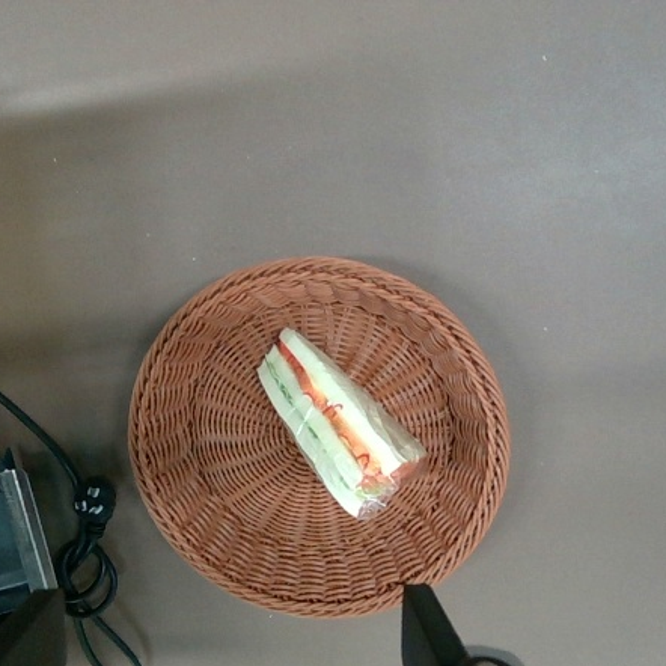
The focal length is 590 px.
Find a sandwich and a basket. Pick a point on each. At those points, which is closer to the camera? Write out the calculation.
Sandwich: at (335, 424), depth ~ 42.8 cm
Basket: at (195, 497), depth ~ 48.5 cm
Compare the depths: 42.8 < 48.5
Closer to the camera: sandwich
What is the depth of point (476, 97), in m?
0.436
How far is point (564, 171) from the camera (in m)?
0.439
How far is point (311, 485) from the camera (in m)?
0.500
